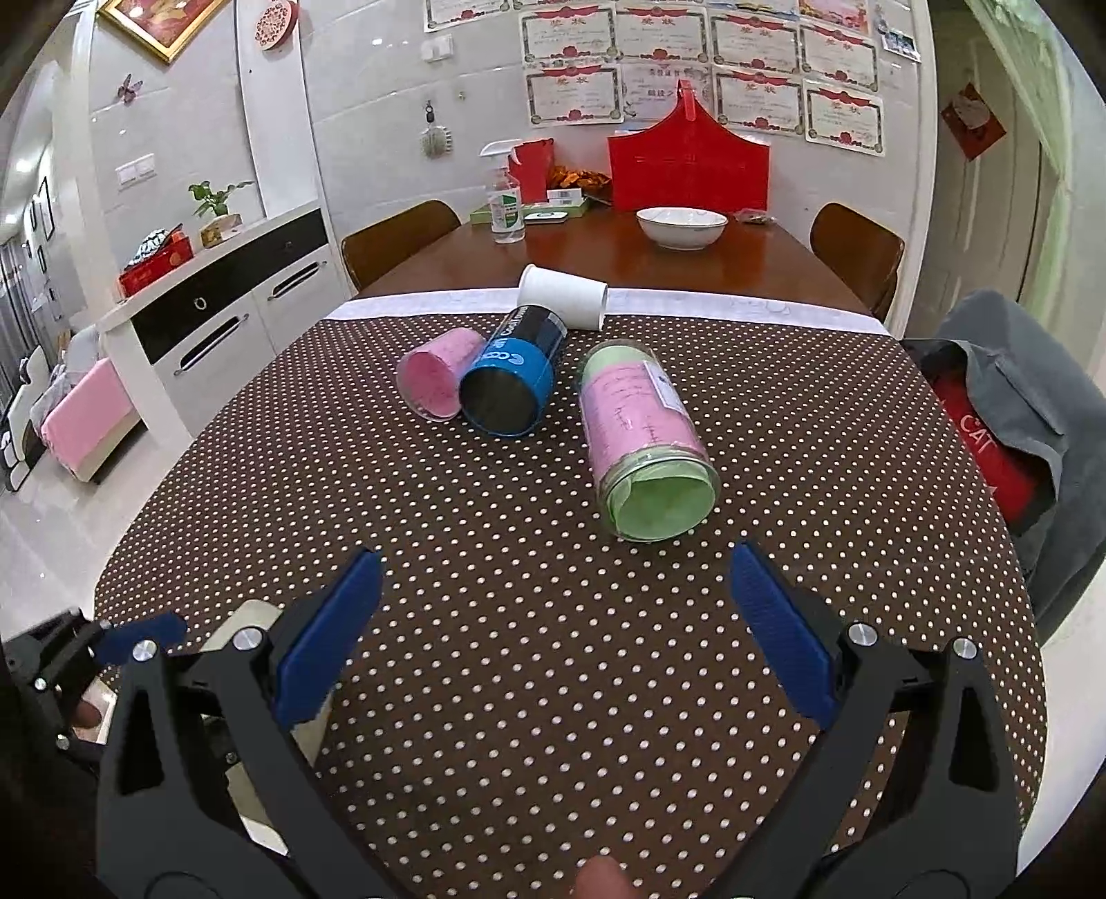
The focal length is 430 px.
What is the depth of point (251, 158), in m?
1.170
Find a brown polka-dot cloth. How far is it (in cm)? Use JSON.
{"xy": [551, 691], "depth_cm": 18.5}
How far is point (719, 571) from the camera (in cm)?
22.9
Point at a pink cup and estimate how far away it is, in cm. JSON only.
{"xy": [428, 375], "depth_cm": 34.7}
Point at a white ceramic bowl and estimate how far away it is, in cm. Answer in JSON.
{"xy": [670, 226], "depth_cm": 65.7}
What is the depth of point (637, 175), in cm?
95.1
